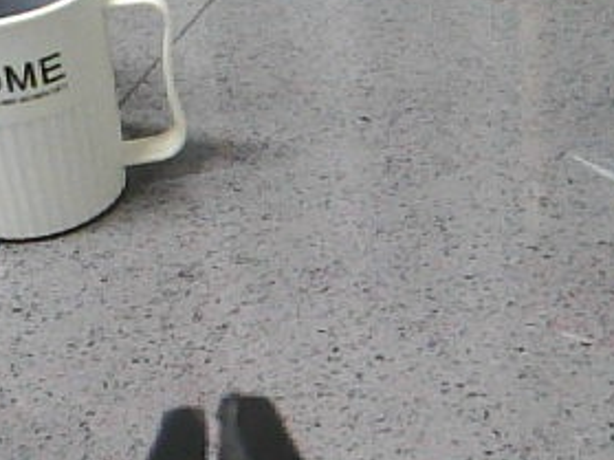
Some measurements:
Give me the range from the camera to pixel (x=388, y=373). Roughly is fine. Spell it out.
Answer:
Thirty-five centimetres
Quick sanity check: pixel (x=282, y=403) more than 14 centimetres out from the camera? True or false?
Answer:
True
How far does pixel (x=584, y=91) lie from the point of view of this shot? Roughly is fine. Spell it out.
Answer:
Fifty centimetres
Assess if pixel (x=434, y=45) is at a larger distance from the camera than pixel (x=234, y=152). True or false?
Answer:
True
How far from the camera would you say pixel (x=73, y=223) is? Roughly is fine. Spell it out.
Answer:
Forty-three centimetres
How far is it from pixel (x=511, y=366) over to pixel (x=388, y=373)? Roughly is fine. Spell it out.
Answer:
Four centimetres
